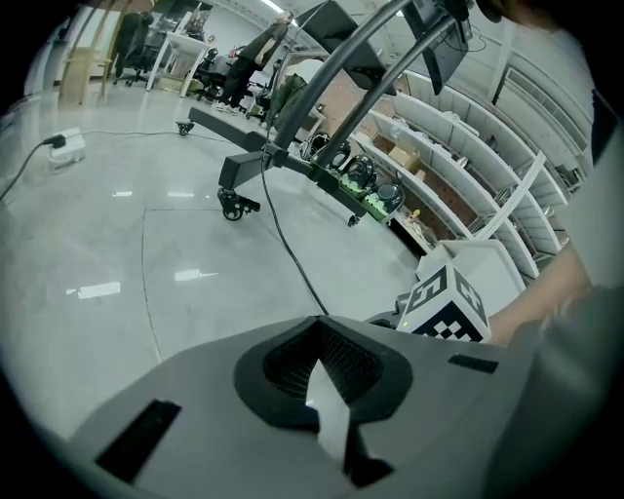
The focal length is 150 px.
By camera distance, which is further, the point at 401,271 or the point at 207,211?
the point at 401,271

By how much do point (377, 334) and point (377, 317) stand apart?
0.17 m

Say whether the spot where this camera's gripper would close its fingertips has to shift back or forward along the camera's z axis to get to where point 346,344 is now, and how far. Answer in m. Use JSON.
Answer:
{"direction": "back", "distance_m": 0.038}

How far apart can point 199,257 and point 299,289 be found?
17.6 centimetres

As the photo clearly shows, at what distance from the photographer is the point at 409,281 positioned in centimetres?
76.0

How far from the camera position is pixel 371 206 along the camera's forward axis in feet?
4.61

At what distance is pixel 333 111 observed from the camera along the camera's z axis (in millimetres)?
2366

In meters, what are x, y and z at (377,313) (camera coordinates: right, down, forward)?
(0.166, 0.177, 0.359)

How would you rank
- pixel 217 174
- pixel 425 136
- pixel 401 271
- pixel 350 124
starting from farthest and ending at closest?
pixel 425 136 > pixel 401 271 > pixel 350 124 > pixel 217 174

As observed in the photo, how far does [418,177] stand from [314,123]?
245.9 centimetres

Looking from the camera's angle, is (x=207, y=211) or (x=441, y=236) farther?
(x=441, y=236)

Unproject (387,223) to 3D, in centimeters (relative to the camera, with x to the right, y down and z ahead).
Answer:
(83.4, -27.6, 160.5)

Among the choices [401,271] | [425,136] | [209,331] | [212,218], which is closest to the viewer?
[209,331]

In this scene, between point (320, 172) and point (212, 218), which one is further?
point (320, 172)

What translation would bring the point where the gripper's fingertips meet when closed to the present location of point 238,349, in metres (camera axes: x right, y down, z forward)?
(-0.044, -0.006, -0.053)

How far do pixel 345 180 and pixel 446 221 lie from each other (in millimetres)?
1482

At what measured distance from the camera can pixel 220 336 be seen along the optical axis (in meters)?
0.14

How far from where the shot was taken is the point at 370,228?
1.01 metres

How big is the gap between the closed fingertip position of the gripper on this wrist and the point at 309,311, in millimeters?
148

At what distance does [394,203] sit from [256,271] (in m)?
1.48

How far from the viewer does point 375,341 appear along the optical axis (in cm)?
6.4

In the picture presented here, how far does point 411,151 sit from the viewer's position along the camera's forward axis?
128.3cm

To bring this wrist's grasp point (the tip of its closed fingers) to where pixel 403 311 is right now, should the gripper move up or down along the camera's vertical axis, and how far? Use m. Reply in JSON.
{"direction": "down", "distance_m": 0.027}

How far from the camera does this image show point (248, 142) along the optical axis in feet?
1.31

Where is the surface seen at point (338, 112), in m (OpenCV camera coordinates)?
(0.461, -2.686, 2.318)

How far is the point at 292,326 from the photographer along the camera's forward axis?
0.09 metres

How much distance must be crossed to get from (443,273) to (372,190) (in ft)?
5.03
